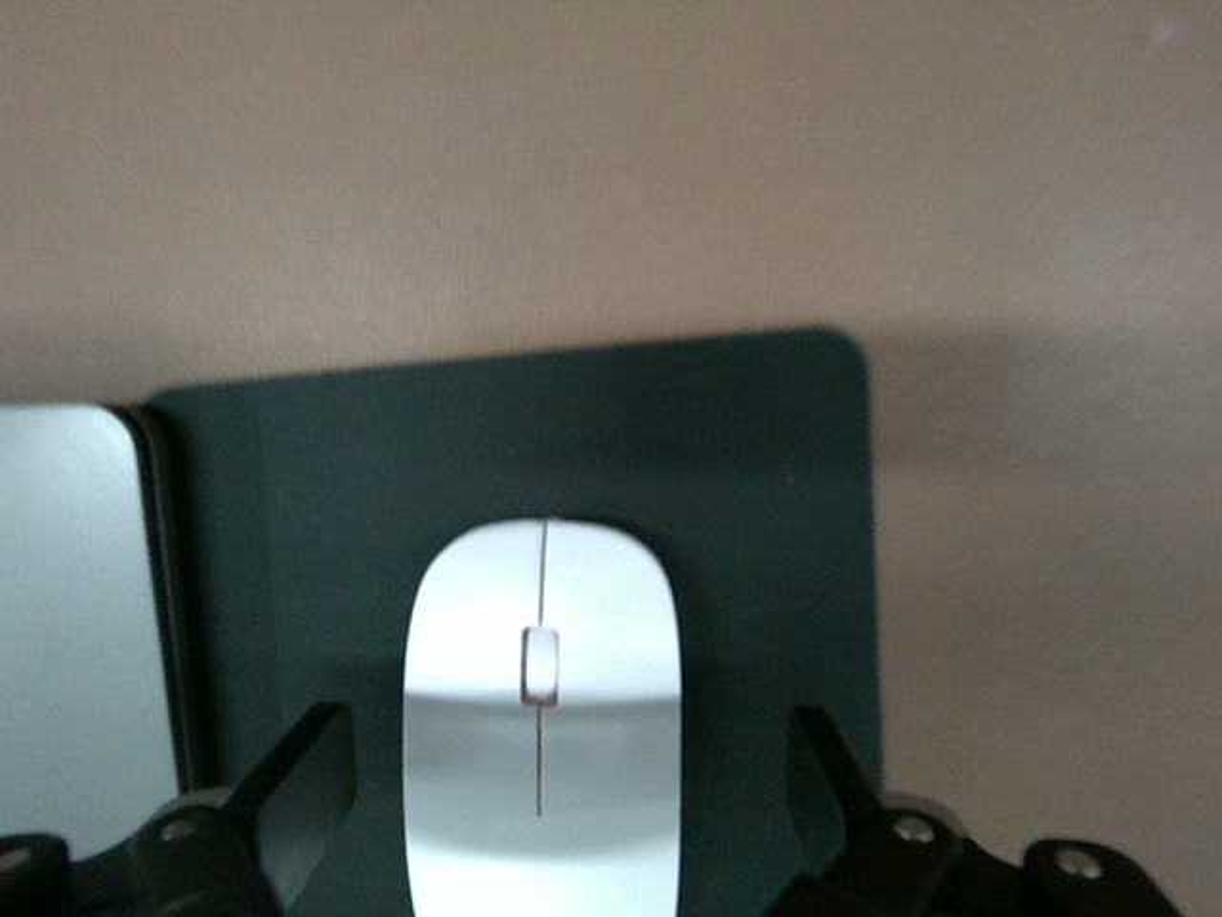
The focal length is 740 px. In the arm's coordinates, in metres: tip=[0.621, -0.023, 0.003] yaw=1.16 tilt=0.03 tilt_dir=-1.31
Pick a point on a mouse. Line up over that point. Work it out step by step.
Mouse: pixel (545, 717)
Where the gripper would land: (570, 746)
Error right in the picture ≈ -0.004 m
Error up in the picture ≈ 0.012 m
Picture right, in the arm's axes = (cos(yaw), sin(yaw)) = (cos(1.16), sin(1.16)) = (0.399, 0.917)
Picture up, in the arm's axes = (-sin(yaw), cos(yaw)) = (-0.917, 0.399)
Move = error right × picture right + error up × picture up = -0.004 × (0.399, 0.917) + 0.012 × (-0.917, 0.399) = (-0.013, 0.001) m
Goal = tip + move = (0.621, -0.023) + (-0.013, 0.001) = (0.608, -0.022) m
Length of the move = √((-0.013)² + 0.001²) = 0.013 m
Lined up to begin with (within 0.02 m)? 0.013 < 0.02, so yes
